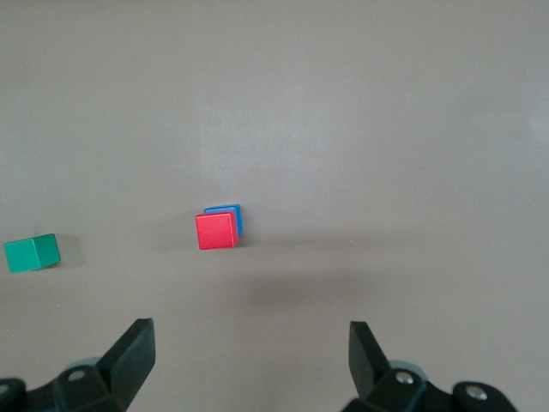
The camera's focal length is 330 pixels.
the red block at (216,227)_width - 0.05m.
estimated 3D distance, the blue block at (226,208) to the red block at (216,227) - 0.06m.
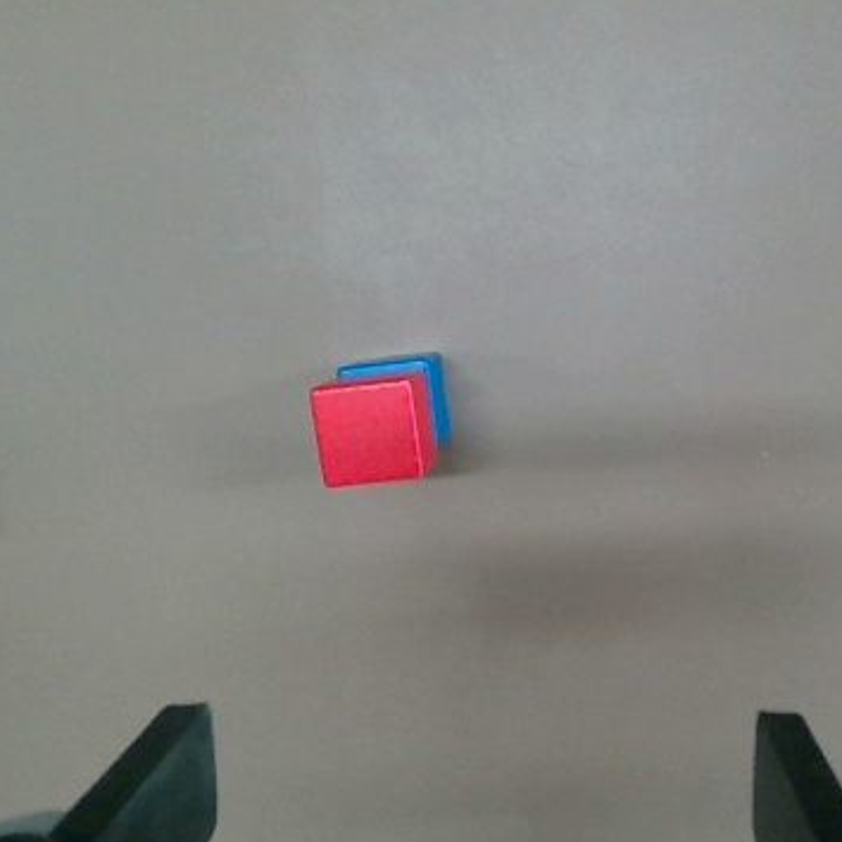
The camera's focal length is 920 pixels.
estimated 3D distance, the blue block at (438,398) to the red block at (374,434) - 0.07m.
